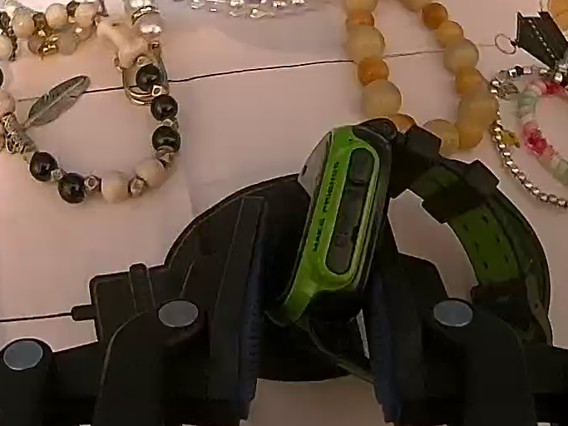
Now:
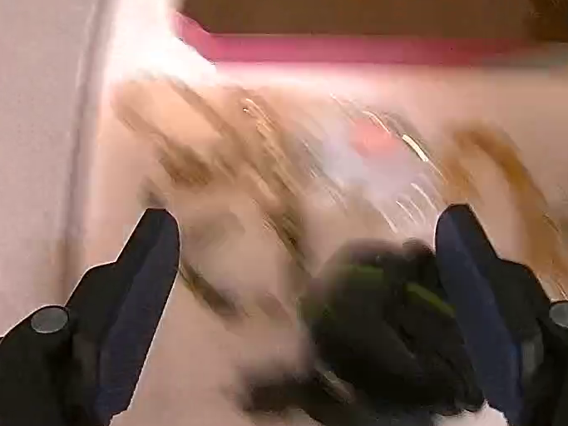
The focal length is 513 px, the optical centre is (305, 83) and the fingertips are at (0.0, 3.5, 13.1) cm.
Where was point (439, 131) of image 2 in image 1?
out of view
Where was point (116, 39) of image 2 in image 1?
out of view
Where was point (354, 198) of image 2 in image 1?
[237, 53]
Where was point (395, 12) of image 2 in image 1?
out of view
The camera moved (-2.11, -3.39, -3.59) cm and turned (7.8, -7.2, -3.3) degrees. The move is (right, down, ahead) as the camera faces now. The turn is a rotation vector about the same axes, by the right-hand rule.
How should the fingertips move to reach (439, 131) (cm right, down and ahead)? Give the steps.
Match in image 1: out of view, so can't triangulate
Depth ≈ 23.8 cm
Right of the camera ≈ 6.4 cm
Down from the camera ≈ 2.3 cm
From the fingertips = (right, down, depth) - fingertips = (6.4, 2.3, 23.8) - (0.0, 3.5, 13.1) = (6.4, -1.2, 10.7) cm
Is that point where the fingertips would close? no
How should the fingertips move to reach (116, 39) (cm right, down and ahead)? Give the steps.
Match in image 1: out of view, so can't triangulate
Depth ≈ 25.3 cm
Right of the camera ≈ -9.8 cm
Down from the camera ≈ -2.3 cm
From the fingertips = (right, down, depth) - fingertips = (-9.8, -2.3, 25.3) - (0.0, 3.5, 13.1) = (-9.8, -5.8, 12.2) cm
Is that point where the fingertips would close? no
